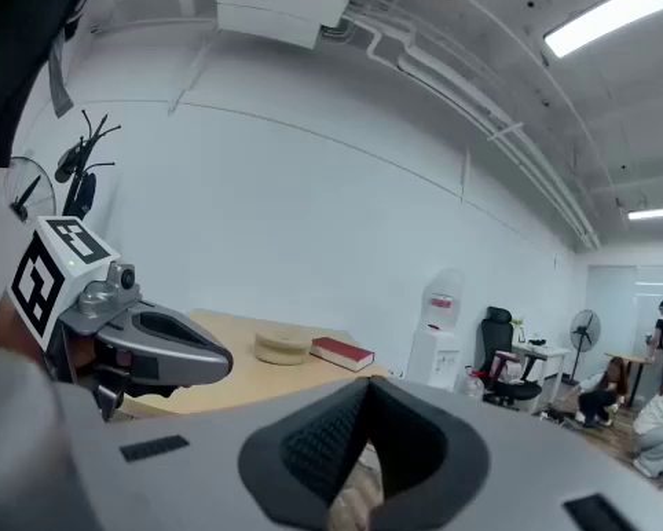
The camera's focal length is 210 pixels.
> Distance of the point at <293, 241> from the lens?
Options: 0.70 metres | 1.43 metres
1.43 metres
> Distance of the point at <285, 121> from the lens?
Options: 1.43 metres | 2.84 metres | 5.66 metres
1.43 metres
> Range to the point at <337, 198>?
Options: 3.04 metres | 1.50 metres
1.50 metres
> How far does the point at <256, 157> lie from the point of view of this shot?
Options: 0.85 metres | 1.39 metres | 2.27 metres | 0.52 metres
1.39 metres
> Depth to the point at <224, 125>, please.
Options: 8.57 metres | 1.34 metres | 4.62 metres | 2.49 metres
1.34 metres
> Give me the direct distance from the point at <285, 121> to the point at <230, 150>.
Options: 0.30 metres | 0.46 metres
0.46 metres
> Does the point at <194, 186> fall at a range of less than 3 metres from the camera?
Options: Yes | No
Yes
> Does the point at <230, 150> fall at a range of less than 2 metres from the camera?
Options: No | Yes
Yes
